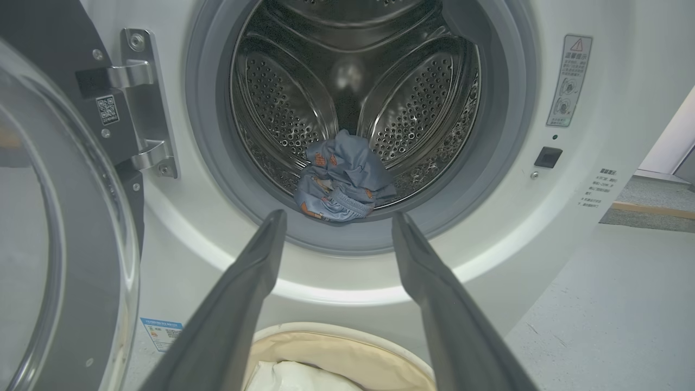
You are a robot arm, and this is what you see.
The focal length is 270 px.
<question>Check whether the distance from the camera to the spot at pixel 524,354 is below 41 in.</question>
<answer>yes</answer>
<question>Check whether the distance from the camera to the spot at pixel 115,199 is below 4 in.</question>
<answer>no</answer>
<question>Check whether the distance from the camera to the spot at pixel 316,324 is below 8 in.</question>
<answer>no</answer>
